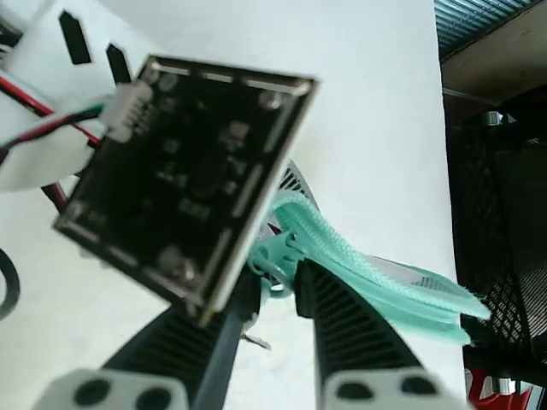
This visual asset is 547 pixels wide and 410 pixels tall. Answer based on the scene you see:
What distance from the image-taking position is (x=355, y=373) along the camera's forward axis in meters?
0.08

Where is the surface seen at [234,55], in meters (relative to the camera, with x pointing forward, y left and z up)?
(0.324, 0.040, 0.125)

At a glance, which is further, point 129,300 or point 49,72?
point 129,300

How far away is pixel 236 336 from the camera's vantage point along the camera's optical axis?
0.11m

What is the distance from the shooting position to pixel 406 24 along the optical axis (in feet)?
1.41

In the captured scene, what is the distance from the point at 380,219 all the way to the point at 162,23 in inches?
10.57

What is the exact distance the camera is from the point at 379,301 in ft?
0.50

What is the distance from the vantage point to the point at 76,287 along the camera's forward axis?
10.18 inches

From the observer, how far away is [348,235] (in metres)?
0.38

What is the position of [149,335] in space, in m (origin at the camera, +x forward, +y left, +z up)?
(0.094, 0.032, -0.032)

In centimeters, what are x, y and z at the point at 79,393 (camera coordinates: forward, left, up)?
(7.2, 3.8, -3.5)

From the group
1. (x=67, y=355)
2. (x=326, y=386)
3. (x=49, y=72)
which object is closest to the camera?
(x=326, y=386)

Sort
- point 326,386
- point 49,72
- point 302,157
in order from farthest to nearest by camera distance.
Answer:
point 302,157, point 49,72, point 326,386

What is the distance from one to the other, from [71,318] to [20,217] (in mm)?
73

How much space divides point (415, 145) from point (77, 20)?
1.251 ft

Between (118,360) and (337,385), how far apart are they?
0.156ft

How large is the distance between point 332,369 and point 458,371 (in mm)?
446

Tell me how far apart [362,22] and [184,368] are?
39.9 cm

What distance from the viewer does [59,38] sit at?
0.367ft

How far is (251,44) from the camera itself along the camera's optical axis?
1.091 ft

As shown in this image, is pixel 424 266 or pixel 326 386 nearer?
pixel 326 386

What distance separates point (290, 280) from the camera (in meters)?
0.13

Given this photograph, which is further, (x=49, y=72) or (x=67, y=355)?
(x=67, y=355)
